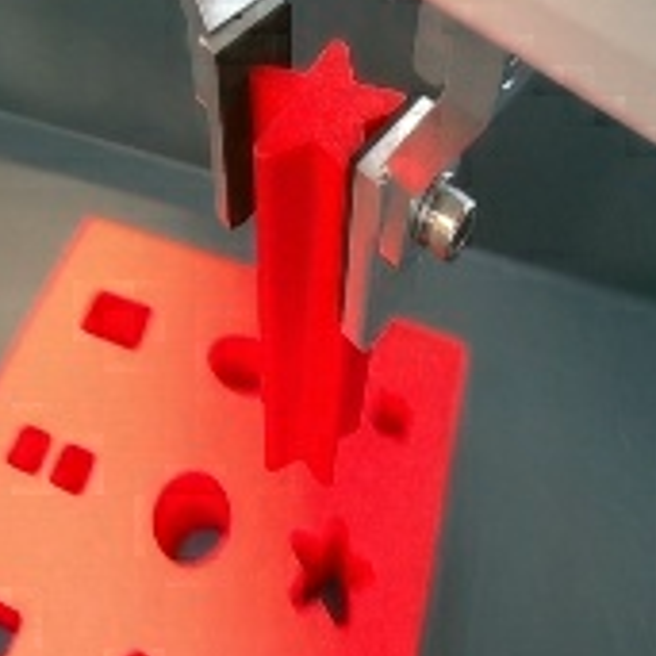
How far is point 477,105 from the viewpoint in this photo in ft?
0.336

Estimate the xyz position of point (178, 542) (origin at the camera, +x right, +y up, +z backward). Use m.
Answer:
(-0.076, -0.082, -0.296)

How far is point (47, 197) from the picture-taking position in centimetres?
43.7

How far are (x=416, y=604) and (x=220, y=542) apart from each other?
0.338 ft

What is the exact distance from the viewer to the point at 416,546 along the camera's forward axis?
0.270 m

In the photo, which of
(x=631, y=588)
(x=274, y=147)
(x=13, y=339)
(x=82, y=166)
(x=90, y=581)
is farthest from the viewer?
(x=82, y=166)

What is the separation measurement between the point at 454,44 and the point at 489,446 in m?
0.279

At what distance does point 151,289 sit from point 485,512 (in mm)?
208

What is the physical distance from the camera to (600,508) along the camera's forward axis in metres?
0.341

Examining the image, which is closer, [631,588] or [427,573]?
[427,573]

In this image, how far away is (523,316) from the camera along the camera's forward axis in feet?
1.324

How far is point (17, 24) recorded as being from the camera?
43.6cm

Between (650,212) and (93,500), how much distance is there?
1.121ft

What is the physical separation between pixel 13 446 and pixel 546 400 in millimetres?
302

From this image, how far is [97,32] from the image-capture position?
0.421 metres

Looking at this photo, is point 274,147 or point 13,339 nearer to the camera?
point 274,147

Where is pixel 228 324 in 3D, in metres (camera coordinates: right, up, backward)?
(-0.054, 0.001, -0.323)

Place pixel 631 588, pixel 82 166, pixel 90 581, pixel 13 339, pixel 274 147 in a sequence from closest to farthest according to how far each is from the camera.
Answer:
1. pixel 274 147
2. pixel 90 581
3. pixel 631 588
4. pixel 13 339
5. pixel 82 166

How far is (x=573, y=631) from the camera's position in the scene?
30.8 centimetres

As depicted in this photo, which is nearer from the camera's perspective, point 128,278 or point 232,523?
point 232,523

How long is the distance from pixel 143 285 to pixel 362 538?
0.533 ft

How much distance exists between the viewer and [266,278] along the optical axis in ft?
0.456

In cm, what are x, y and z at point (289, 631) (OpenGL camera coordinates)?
(-1.6, -9.6, -24.8)
